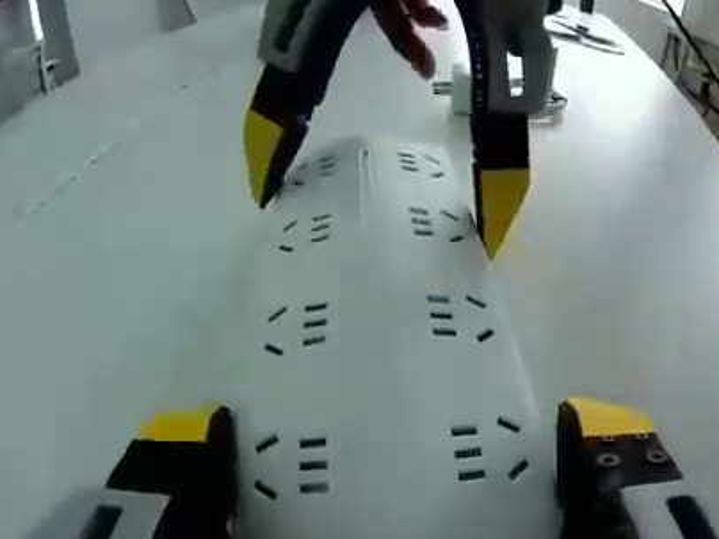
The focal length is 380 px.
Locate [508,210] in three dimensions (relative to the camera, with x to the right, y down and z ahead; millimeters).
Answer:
(63, -24, 149)

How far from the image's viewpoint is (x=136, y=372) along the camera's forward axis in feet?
0.461

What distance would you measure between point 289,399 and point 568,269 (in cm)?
14.7

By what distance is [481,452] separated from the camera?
9.1cm

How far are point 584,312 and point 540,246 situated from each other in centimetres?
4.6

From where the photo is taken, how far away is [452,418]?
0.098 metres

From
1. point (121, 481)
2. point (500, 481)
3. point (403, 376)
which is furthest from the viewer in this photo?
point (403, 376)

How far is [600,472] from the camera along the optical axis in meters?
0.066

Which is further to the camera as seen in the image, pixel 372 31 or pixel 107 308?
pixel 372 31

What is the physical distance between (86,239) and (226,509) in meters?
0.211

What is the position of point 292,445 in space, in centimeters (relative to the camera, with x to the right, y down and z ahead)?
(-1.9, 5.0, 9.6)

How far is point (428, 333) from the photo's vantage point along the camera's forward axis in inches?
4.56

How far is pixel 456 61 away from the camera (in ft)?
1.314

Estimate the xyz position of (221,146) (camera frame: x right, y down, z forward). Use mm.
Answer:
(-109, -93, 268)

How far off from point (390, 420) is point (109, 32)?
3072 millimetres

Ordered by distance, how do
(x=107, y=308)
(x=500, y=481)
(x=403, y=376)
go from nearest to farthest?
(x=500, y=481), (x=403, y=376), (x=107, y=308)

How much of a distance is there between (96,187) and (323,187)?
0.206 m

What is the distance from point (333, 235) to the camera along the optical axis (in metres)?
0.148

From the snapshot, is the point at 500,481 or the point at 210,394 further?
the point at 210,394

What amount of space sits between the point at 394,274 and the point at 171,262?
12.6 centimetres

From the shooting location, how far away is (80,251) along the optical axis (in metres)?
0.193

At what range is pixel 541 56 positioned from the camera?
0.370ft

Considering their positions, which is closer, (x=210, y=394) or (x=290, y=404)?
(x=290, y=404)
